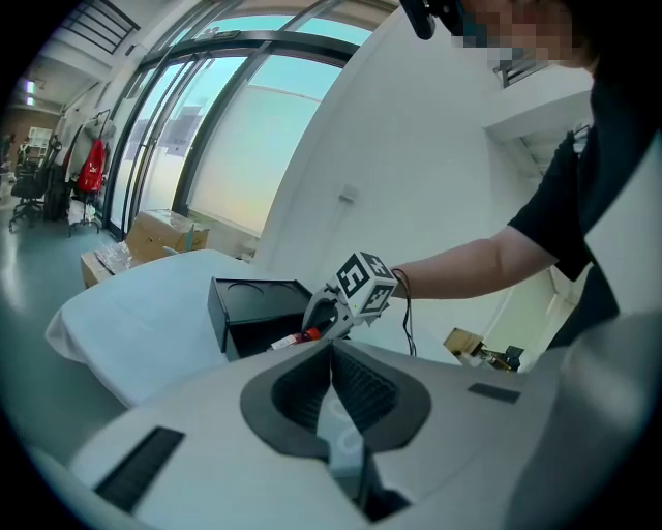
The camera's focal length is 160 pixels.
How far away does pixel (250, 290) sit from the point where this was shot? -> I'd say 34.4 cm.
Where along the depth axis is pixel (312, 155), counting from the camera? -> About 77.2 cm.
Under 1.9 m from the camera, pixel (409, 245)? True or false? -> True
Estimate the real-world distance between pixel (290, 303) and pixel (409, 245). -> About 83.0 cm.
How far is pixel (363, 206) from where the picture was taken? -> It's 85.3 cm away.
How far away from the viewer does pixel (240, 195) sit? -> Its depth is about 110.5 cm.
